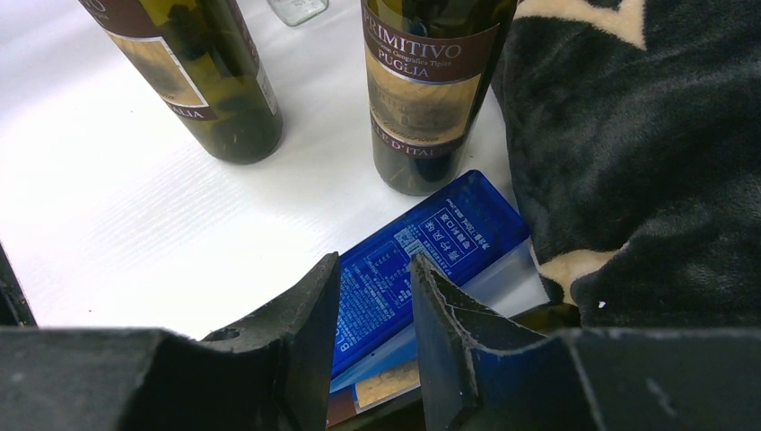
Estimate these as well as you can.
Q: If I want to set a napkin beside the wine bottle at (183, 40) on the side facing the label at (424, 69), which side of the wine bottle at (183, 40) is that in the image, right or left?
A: Right.
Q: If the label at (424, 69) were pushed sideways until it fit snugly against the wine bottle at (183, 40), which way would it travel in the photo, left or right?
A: Left.
